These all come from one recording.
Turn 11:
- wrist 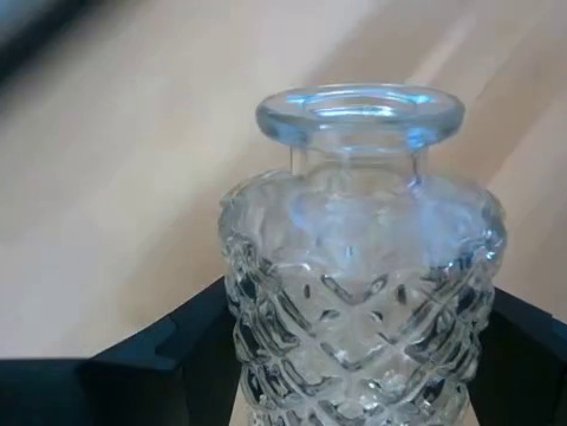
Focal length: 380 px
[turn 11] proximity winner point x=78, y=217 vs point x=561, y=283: Point x=78, y=217.
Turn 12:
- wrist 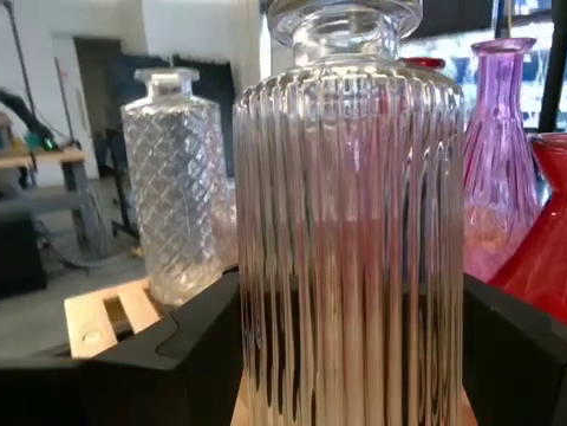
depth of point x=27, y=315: 209.3 cm.
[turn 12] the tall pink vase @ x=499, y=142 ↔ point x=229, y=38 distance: 488.2 cm.
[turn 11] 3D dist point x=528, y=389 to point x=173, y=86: 20.1 cm.
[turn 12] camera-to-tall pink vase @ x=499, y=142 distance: 25.9 cm.
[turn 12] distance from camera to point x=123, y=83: 298.5 cm.
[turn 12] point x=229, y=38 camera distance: 462.8 cm.
